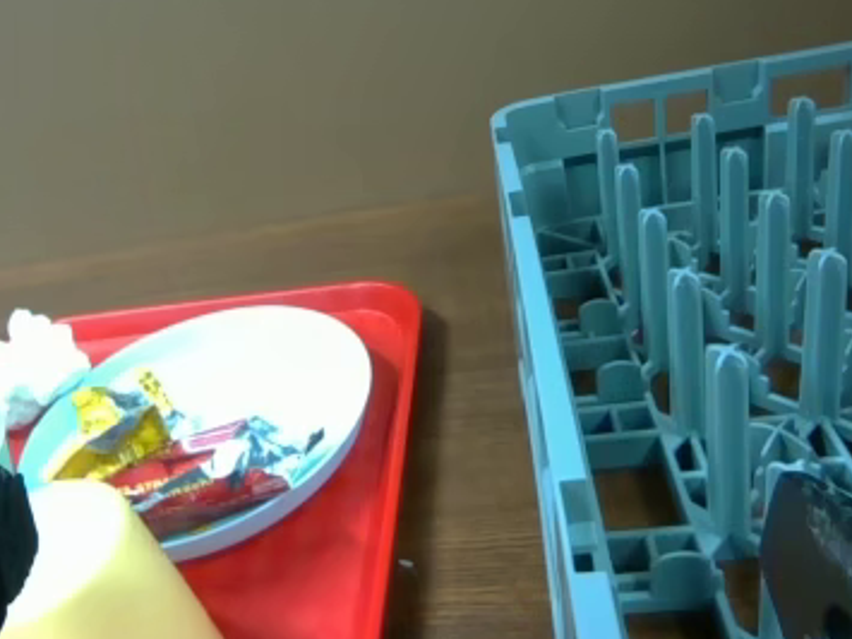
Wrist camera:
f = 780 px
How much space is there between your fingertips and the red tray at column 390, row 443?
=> 28.9 cm
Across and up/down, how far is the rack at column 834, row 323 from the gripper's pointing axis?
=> right: 16.7 cm, down: 8.7 cm
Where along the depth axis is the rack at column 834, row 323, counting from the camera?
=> 29.5 cm
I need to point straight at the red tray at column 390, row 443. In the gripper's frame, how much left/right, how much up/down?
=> left: 0.2 cm, down: 18.1 cm
